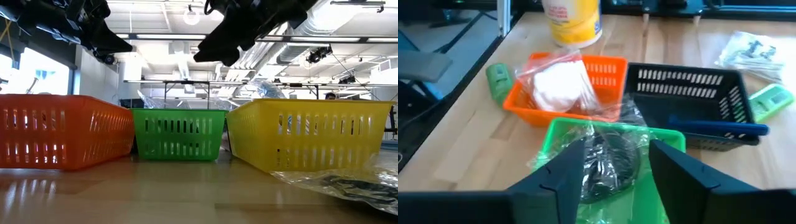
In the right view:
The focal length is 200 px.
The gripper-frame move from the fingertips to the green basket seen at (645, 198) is 4.1 cm right, 12.1 cm down and 8.7 cm forward.
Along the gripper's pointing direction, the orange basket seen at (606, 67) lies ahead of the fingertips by 21.7 cm.
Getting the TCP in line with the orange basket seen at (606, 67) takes 0.3 cm left and 1.1 cm up.
